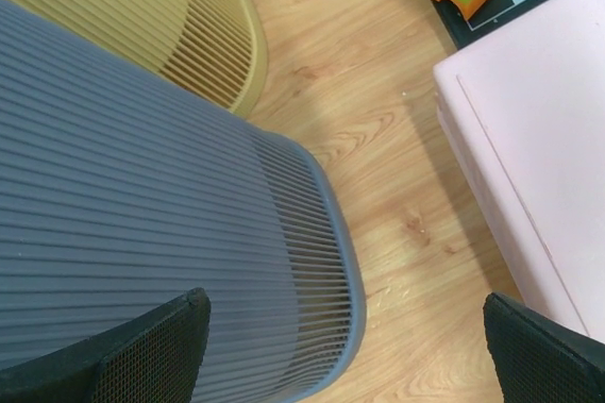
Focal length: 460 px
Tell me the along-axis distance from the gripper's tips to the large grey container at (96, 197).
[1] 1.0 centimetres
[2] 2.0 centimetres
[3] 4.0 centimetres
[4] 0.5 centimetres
[3] 4.0 centimetres

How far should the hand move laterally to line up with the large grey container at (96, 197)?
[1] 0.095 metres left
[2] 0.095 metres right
[1] 0.095 metres left

